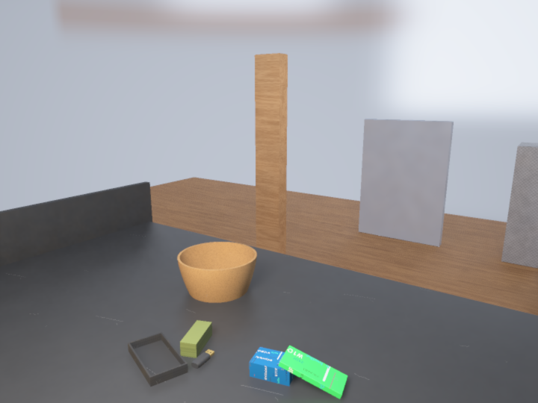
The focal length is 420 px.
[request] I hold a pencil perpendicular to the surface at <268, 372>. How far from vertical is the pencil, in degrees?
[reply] 90
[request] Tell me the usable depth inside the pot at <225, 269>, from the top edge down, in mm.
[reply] 75
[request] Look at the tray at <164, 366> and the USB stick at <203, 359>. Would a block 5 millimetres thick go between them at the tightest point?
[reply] Yes
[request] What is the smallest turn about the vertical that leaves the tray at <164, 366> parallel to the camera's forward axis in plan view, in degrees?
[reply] 34
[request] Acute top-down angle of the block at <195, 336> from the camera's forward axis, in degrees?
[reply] 13
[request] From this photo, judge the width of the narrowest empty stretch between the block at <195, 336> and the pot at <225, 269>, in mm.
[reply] 98
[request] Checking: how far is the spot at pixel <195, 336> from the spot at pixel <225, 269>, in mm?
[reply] 158
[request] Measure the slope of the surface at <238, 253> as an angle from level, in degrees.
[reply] 79
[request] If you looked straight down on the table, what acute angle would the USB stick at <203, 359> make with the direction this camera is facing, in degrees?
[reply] 30
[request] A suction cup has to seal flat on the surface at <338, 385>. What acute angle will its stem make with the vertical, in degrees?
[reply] 18
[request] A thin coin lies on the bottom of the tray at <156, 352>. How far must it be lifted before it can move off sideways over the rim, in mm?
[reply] 13
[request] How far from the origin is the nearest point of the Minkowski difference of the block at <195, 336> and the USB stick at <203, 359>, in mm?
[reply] 6
